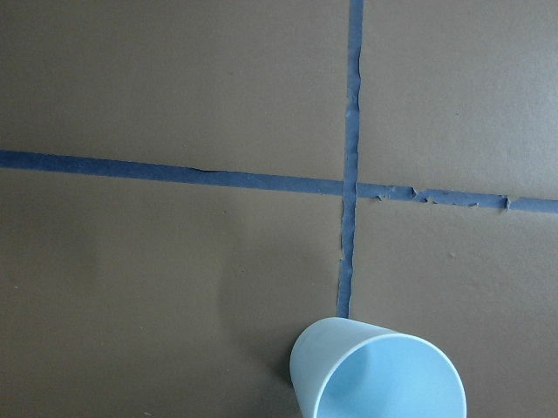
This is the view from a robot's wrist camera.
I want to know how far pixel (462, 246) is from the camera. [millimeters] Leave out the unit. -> 292
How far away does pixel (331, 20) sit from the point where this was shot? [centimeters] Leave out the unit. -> 27.3
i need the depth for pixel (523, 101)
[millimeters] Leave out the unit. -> 307
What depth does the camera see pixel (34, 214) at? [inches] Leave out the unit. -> 9.0
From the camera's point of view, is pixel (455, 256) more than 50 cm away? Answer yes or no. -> no
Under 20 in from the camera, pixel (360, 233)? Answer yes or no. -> yes
